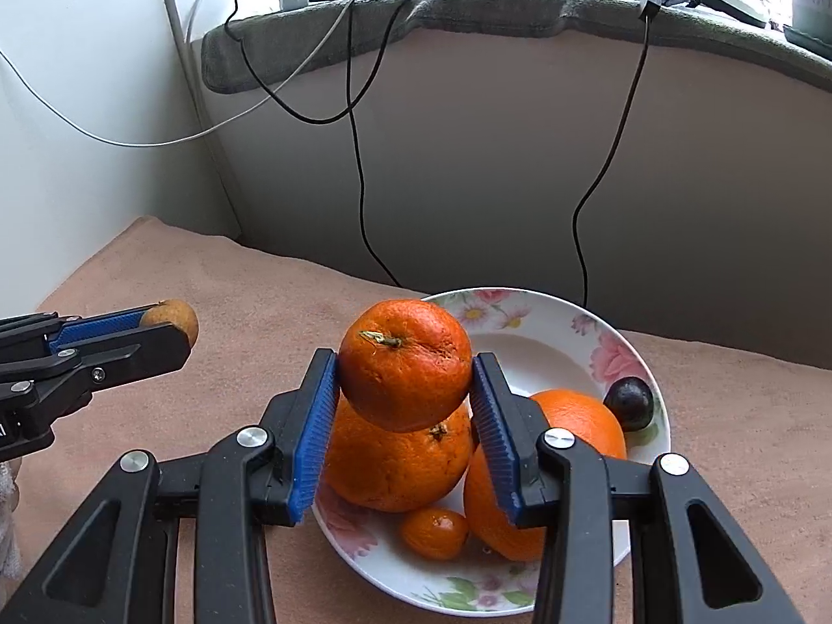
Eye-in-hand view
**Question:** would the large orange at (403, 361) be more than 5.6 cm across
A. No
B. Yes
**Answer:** A

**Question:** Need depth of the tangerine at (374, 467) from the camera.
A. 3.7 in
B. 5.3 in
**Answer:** B

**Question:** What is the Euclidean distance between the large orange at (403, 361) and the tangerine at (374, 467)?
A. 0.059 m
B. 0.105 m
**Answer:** A

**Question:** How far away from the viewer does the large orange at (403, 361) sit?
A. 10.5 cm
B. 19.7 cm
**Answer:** A

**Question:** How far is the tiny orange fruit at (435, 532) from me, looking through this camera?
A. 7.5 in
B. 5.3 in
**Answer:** B

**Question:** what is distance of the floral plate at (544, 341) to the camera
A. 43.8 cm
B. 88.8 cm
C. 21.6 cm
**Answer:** C

